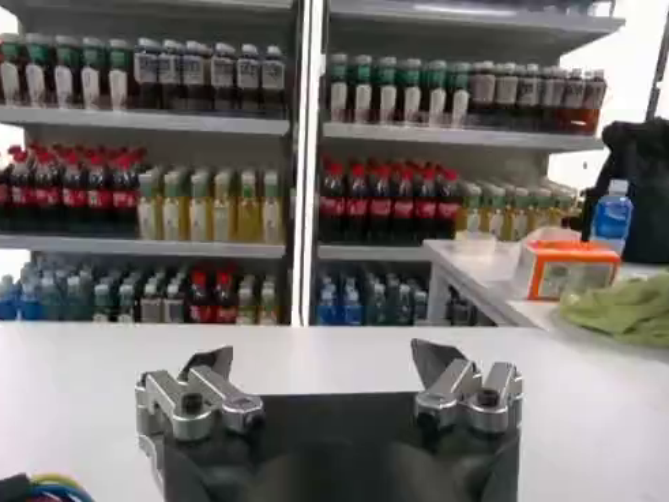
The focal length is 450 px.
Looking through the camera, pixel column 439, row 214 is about 1.4 m away.
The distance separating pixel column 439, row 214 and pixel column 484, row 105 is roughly 0.3 m.
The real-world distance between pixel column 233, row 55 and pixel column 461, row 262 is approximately 0.8 m.
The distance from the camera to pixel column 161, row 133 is 1.5 m.
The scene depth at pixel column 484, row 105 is 1.4 m.
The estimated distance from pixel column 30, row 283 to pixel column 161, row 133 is 0.6 m.
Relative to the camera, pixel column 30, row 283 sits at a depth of 1.3 m.
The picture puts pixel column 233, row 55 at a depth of 1.3 m.
